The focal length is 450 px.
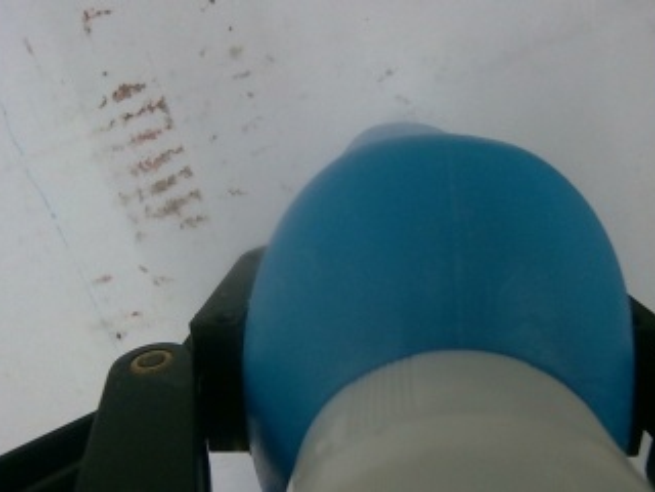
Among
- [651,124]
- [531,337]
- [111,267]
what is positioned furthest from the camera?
[111,267]

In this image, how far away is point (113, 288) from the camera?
238 millimetres

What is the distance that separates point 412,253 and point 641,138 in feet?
0.61

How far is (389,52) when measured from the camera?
7.75 inches

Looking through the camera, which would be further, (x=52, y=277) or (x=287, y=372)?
(x=52, y=277)

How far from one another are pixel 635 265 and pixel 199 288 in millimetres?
219

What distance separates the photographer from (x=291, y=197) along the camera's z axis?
8.54 inches

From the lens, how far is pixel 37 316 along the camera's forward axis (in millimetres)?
247

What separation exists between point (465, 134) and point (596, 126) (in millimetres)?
61

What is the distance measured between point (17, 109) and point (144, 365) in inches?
8.06

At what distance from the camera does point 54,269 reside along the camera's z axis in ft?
0.79

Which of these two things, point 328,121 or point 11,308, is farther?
point 11,308

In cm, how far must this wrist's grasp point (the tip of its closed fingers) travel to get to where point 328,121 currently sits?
11.6

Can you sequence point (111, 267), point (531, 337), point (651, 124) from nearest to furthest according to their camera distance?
point (531, 337) → point (651, 124) → point (111, 267)

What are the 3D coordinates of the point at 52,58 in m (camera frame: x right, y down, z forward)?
(-0.126, -0.086, 0.214)

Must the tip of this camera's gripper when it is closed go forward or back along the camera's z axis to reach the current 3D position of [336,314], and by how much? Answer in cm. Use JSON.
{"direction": "back", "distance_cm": 4.1}

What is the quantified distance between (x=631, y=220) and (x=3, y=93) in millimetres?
305

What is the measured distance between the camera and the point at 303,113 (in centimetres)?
20.7

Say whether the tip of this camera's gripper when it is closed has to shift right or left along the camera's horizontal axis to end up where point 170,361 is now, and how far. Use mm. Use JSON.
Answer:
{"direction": "left", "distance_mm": 44}

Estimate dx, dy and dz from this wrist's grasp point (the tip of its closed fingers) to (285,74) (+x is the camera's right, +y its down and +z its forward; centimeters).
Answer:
(-3.7, -8.5, 9.2)

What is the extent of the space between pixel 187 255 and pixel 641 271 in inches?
8.94

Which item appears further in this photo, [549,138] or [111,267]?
[111,267]

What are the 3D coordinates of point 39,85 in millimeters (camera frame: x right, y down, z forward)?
(-134, -75, 218)

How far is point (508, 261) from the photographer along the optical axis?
0.229ft

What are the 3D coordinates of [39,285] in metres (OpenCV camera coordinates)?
(-0.149, 0.021, 0.242)

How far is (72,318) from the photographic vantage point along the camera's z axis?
0.804 ft

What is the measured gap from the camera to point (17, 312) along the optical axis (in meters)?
0.25
